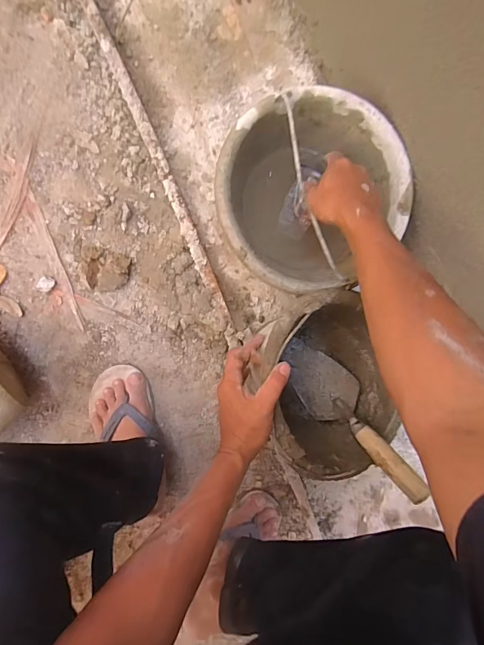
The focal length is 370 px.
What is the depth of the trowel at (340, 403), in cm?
57.0
